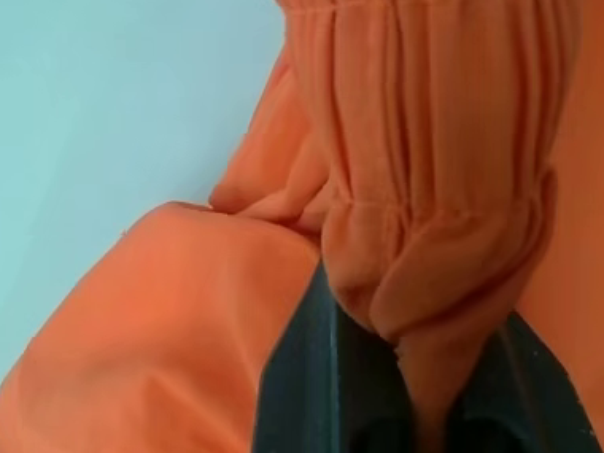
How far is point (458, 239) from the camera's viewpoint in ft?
0.199

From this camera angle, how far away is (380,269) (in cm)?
6.4

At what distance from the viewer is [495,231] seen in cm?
6.0

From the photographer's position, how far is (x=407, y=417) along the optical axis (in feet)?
0.203

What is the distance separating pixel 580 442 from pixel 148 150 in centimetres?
21.3

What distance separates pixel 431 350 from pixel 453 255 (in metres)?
0.011

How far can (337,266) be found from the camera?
0.217 ft

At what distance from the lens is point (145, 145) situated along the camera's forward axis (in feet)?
0.819

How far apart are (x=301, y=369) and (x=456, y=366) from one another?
1.6 cm

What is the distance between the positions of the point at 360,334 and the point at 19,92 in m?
0.266

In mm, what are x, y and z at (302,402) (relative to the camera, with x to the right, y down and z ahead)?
(0, 17, 61)

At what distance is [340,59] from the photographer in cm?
6.0

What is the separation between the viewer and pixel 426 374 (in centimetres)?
6.4

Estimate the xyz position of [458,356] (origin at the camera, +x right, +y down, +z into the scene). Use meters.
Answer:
(0.016, 0.013, 0.065)

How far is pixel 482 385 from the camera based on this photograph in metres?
0.064

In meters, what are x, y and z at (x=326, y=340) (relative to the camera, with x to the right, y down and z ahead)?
(0.003, 0.012, 0.065)
